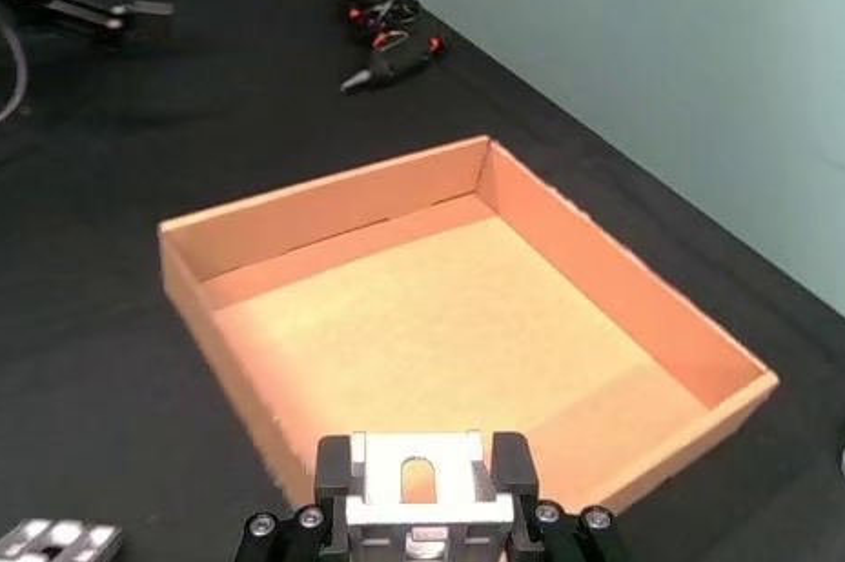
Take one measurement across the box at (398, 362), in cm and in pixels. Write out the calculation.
Physical size ≈ 21.3 cm
Endpoints: (233, 407), (673, 289)
Size in pixels = √((673 - 233)² + (407 - 289)²) = 456 px
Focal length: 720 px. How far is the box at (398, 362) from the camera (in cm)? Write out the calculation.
Distance from the camera = focal length · physical size / size in pixels = 720 · 21.3 / 456 = 33.6 cm
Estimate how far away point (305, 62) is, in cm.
54.3
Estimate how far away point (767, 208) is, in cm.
70.7
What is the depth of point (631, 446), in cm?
31.7
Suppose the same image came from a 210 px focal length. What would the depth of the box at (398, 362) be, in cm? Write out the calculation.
Distance from the camera = focal length · physical size / size in pixels = 210 · 21.3 / 456 = 9.8 cm
